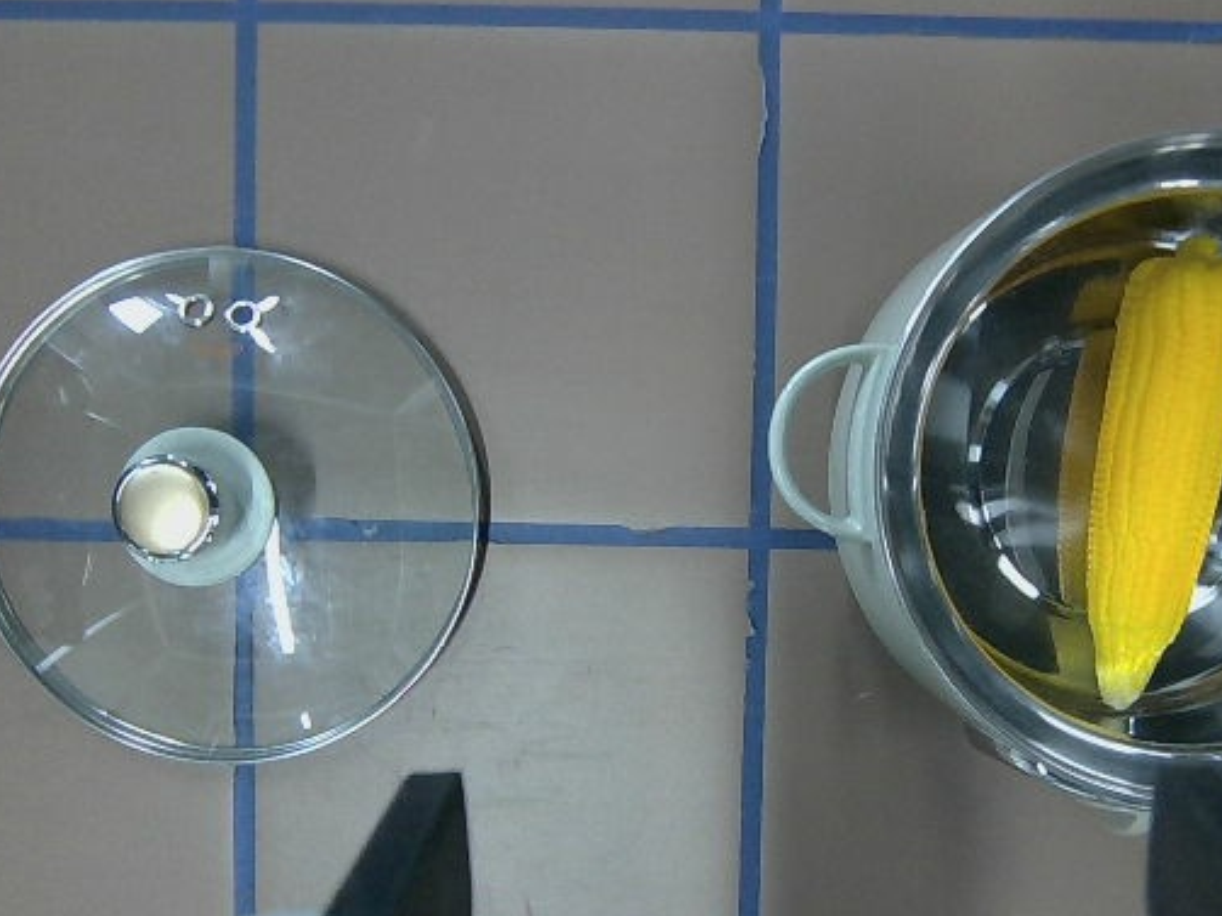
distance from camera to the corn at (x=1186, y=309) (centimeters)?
That's 43.5 cm.
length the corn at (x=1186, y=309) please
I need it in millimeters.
I make the corn at (x=1186, y=309) about 186 mm.
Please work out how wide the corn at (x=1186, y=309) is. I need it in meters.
Something like 0.047 m.
